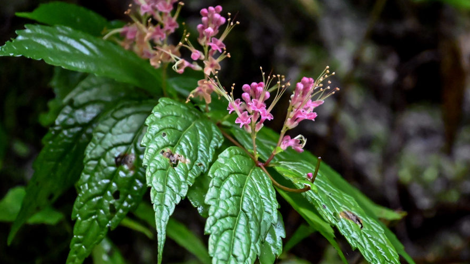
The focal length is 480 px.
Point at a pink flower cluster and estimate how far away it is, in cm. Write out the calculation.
Pixel: (295, 110)
Opposite edges: (231, 112), (336, 90)
Apparent span = √((336 − 231)² + (112 − 90)²) = 107 px
Real span ≈ 4.5 cm
Distance = focal length × real span / apparent span = 480 × 4.5 / 107 = 20.2 cm
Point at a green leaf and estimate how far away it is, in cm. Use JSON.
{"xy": [234, 226], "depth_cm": 16.7}
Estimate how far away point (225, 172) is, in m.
0.177
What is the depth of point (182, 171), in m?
0.177
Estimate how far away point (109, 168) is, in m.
0.196
